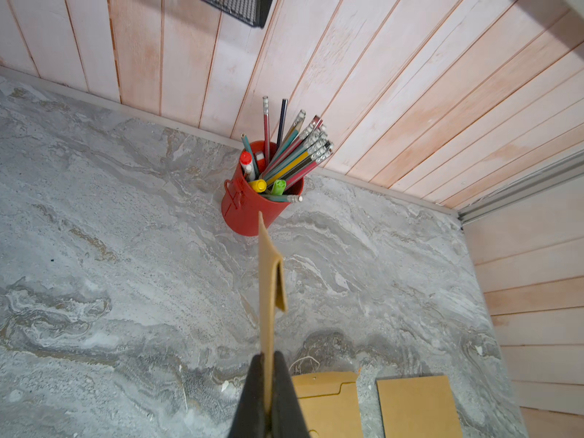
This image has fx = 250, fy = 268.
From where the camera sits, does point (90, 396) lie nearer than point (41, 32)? Yep
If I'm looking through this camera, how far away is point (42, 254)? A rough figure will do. 27 centimeters
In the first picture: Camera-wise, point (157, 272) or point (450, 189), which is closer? Point (157, 272)
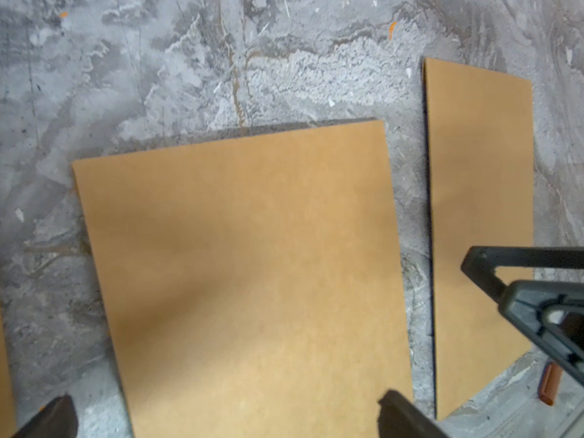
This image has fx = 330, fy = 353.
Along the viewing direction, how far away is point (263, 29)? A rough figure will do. 15 centimeters
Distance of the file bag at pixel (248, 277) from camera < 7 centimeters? Nope
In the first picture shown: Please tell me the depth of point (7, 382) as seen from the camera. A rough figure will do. 22 centimeters
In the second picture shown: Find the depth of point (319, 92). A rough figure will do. 18 centimeters
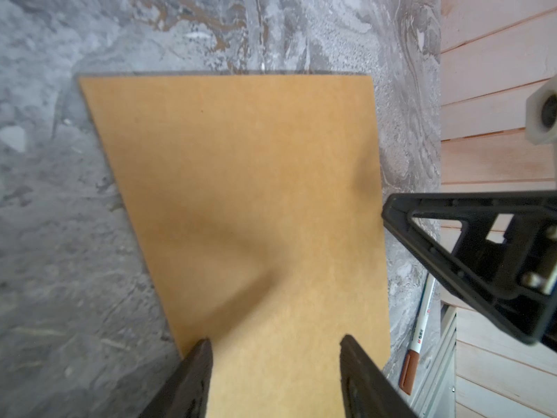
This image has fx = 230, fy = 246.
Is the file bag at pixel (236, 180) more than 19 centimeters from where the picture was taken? Nope
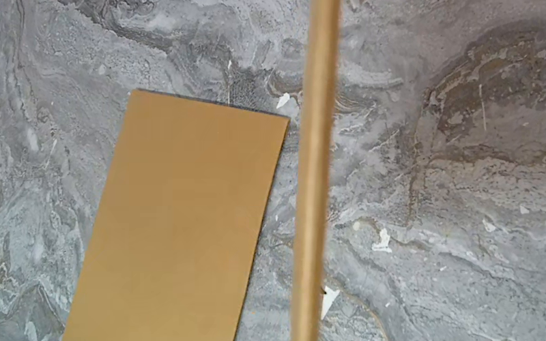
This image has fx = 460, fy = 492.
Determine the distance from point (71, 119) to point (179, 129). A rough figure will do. 15 centimeters
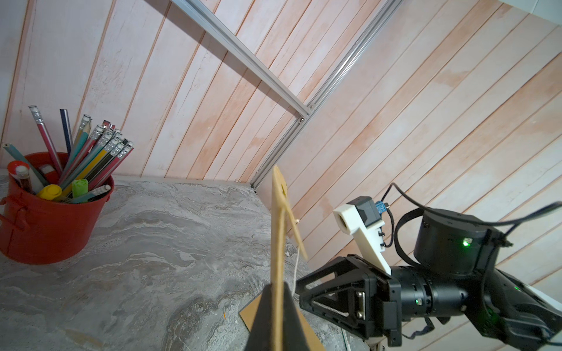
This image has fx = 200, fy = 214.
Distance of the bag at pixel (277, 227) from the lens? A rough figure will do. 9 centimeters
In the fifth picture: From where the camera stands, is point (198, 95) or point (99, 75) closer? Point (99, 75)
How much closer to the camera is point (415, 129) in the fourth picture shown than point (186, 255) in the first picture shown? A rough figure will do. 7 centimeters
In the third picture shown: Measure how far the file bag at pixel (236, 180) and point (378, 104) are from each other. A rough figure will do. 14 centimeters
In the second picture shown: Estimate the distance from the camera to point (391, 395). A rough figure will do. 10 centimeters
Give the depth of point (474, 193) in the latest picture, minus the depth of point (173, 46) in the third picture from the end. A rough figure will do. 49 centimeters
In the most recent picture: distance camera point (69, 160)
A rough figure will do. 26 centimeters
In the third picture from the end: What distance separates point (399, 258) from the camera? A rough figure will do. 23 centimeters
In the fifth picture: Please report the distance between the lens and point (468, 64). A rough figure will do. 59 centimeters
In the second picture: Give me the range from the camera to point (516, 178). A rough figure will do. 33 centimeters
